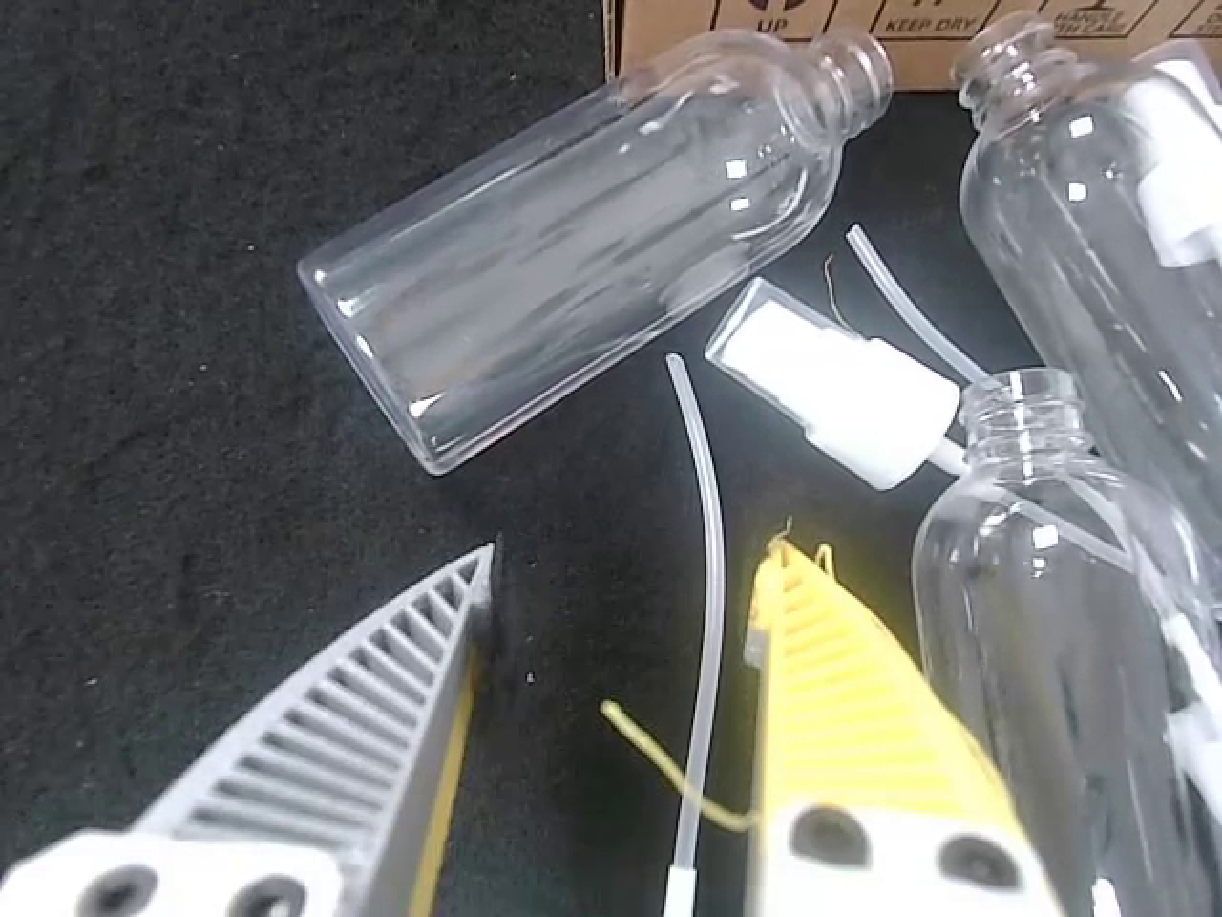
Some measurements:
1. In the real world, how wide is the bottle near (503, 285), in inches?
It's about 1.7 inches across.
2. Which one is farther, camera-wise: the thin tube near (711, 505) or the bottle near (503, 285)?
I think the thin tube.
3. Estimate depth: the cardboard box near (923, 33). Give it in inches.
Around 6.4 inches.
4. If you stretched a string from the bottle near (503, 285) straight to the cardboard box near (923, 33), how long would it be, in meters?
That's roughly 0.096 meters.
